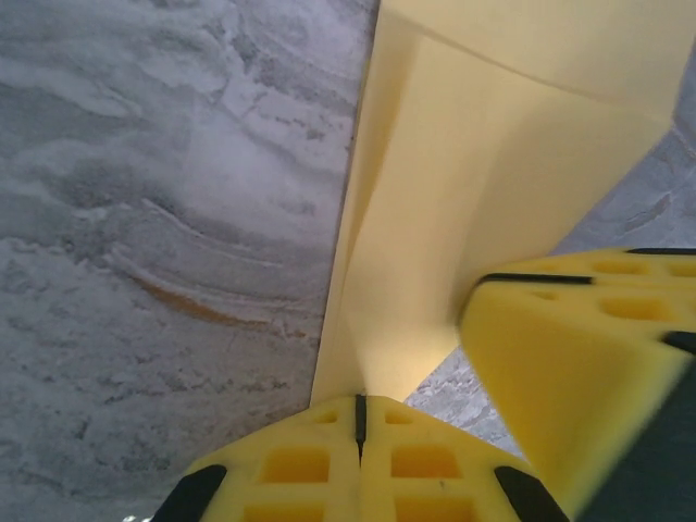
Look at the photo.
### Not the pixel distance, the real one: how far is pixel (81, 26) from the paper located at (480, 163)? No need to be exact.
About 3 inches, straight-line.

### Check whether the distance from the camera to the paper located at (480, 163) exceeds 6 inches.
No.

### I want to know how far pixel (81, 26) is from the camera. No need to be exact.
I'd estimate 2 inches.

### how far away is pixel (595, 150) from the camera in this shot
No need to be exact.
Its depth is about 4 inches.

### Depth comparison between pixel (187, 399) and pixel (581, 131): which is farther?
Pixel (581, 131) lies farther out.

### Along the viewing direction, how far away is pixel (165, 381)? No need to be exact.
Maybe 3 inches.

